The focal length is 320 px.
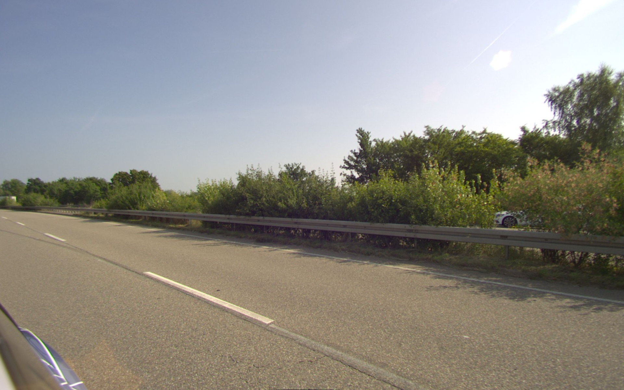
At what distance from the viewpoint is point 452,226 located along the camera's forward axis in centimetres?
750

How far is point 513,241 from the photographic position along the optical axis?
20.7 feet

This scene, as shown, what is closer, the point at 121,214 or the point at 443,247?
the point at 443,247

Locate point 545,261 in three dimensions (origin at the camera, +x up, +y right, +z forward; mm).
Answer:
(-1292, 4719, 6421)

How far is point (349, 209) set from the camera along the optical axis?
981 centimetres

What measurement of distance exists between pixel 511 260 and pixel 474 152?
63.8 ft

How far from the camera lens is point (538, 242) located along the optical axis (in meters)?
6.01

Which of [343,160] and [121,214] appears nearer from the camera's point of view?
[121,214]

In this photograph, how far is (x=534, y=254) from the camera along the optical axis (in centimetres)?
665

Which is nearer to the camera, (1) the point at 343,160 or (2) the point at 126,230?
(2) the point at 126,230

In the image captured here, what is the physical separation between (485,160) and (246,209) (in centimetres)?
1932

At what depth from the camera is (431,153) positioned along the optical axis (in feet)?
87.7

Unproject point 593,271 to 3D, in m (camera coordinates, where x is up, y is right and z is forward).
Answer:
(-1.35, 5.09, 5.77)

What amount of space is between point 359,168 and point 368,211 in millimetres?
28483

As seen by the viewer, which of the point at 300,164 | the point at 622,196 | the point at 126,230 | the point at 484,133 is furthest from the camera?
the point at 300,164

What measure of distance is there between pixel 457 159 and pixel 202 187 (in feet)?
71.9

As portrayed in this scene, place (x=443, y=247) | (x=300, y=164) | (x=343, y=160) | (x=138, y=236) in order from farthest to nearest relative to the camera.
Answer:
(x=300, y=164) > (x=343, y=160) > (x=138, y=236) > (x=443, y=247)

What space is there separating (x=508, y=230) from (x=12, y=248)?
556 inches

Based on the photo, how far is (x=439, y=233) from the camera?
736cm

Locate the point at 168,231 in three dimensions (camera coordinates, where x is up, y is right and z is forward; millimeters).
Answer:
(-1702, -6401, 14923)

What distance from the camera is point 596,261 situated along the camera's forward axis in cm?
587

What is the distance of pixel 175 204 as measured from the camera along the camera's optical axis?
16.8 metres

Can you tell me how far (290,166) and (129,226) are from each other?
29012 millimetres
